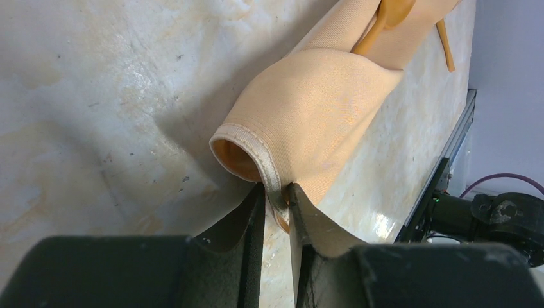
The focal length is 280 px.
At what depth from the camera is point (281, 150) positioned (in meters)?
0.129

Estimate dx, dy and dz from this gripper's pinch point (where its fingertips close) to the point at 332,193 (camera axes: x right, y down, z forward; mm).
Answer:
(44, 11, 67)

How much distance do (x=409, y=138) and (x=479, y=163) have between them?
498 millimetres

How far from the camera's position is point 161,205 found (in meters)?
0.112

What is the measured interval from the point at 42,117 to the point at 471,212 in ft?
1.542

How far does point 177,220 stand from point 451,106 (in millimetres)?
490

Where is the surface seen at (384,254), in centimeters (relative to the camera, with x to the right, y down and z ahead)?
(1.3, 1.2, 3.2)

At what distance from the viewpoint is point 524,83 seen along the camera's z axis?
1.726 feet

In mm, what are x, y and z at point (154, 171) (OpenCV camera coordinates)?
(-47, 7, 107)

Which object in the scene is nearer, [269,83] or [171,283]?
[171,283]

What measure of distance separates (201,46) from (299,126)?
0.056m

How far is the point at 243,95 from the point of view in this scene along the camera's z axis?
12.7 centimetres

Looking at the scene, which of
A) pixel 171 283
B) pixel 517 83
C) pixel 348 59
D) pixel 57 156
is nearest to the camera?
pixel 171 283

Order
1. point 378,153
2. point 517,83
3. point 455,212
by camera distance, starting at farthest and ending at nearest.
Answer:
point 517,83
point 455,212
point 378,153

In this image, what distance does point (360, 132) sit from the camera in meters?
0.197

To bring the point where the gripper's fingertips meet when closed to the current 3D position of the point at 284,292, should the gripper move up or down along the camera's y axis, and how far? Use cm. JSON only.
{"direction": "down", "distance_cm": 7.8}

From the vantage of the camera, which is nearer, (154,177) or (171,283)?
(171,283)

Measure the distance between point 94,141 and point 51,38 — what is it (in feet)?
0.103

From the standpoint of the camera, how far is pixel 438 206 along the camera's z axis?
0.417 meters

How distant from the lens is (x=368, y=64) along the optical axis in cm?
17.3

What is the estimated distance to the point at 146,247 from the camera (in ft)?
0.109

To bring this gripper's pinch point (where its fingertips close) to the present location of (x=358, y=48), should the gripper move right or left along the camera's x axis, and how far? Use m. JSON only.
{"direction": "right", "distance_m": 0.052}

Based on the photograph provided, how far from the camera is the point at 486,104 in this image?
0.593 m

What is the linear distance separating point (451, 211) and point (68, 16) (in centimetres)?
47.0

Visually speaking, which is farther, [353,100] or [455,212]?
[455,212]

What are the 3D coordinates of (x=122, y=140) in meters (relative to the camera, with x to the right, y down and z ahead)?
(-0.054, -0.005, 0.096)

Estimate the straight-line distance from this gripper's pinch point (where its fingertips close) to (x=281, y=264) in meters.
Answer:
0.064
